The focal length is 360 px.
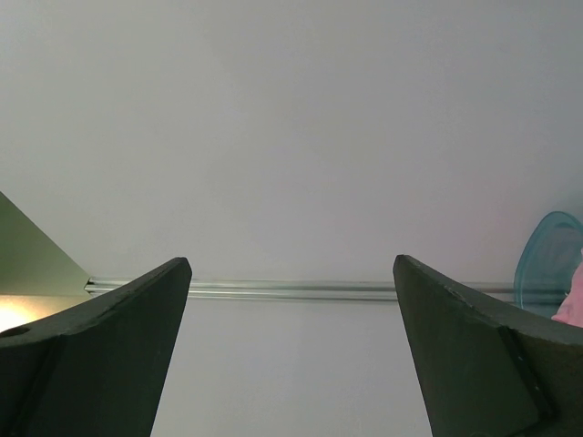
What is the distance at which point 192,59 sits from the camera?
1.278ft

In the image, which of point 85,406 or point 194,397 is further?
point 194,397

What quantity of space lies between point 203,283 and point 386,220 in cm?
40.6

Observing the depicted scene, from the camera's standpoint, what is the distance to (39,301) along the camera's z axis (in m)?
1.21

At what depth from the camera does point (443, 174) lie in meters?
0.46

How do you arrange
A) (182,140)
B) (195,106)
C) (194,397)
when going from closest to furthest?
(195,106)
(182,140)
(194,397)

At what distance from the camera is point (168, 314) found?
0.405 ft

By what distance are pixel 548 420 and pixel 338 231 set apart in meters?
0.51

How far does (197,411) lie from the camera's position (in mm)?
587

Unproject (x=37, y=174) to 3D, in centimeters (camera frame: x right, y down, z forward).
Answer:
(-40.8, -7.4, 56.0)

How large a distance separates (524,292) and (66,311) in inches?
26.26

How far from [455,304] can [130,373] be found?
0.09 m

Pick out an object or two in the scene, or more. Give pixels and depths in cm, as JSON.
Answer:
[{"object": "metal rail", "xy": [291, 290], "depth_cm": 69.1}]

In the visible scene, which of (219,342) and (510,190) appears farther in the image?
(219,342)

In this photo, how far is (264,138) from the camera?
45.6cm

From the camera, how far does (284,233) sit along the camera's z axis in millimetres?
590

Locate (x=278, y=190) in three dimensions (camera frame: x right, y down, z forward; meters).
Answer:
(-0.024, -0.044, 0.520)

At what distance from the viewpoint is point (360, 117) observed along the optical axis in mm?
416
